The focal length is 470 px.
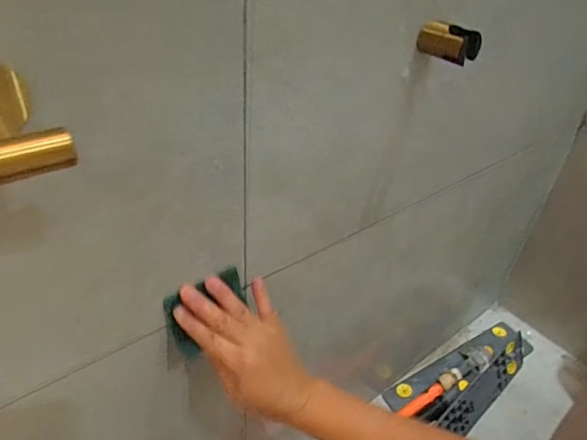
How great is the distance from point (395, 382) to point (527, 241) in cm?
44.1

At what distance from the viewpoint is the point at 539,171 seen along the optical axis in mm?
902

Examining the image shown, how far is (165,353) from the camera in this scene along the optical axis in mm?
455

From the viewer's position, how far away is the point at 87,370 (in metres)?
0.395

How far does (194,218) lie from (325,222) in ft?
0.585

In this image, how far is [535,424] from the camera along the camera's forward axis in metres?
0.922

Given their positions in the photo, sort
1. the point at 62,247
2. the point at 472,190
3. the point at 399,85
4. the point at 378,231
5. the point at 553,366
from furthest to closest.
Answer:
the point at 553,366, the point at 472,190, the point at 378,231, the point at 399,85, the point at 62,247

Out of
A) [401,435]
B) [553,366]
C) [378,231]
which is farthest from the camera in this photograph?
[553,366]

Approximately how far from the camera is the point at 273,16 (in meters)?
0.332

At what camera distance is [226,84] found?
1.121 feet

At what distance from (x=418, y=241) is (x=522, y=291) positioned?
0.560m

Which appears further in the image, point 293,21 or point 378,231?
point 378,231

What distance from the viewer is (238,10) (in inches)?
12.42

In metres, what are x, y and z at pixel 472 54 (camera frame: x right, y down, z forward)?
(0.166, -0.153, 0.428)

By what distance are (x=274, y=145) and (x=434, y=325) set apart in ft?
2.299

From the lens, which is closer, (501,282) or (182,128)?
(182,128)

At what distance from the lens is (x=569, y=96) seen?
30.93 inches

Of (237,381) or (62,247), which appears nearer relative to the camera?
(62,247)

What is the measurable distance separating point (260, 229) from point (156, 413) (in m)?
0.230

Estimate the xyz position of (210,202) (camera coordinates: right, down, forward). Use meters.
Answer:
(-0.068, -0.015, 0.384)

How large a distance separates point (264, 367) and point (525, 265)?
0.872 meters

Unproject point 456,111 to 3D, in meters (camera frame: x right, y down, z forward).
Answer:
(0.199, -0.133, 0.565)

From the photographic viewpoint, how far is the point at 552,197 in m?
0.992
